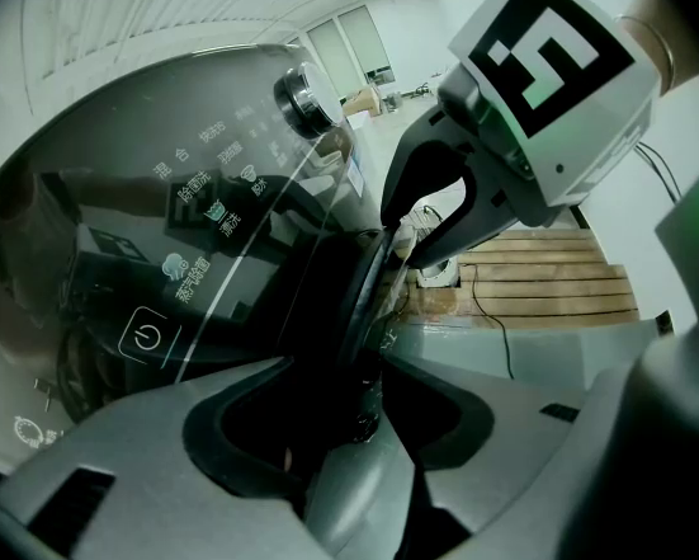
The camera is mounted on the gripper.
Q1. Do you see a control panel anywhere? Answer yes or no.
A1. yes

Q2. If I'm looking through this camera, how far away is the spot at x=216, y=248? I need it in centimeters. Digits only.
A2. 7.8

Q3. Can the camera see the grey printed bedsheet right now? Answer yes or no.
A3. no

Q4. quick q: the spot at x=161, y=267 under 2 centimetres from the cam? Answer yes or no.
A4. no

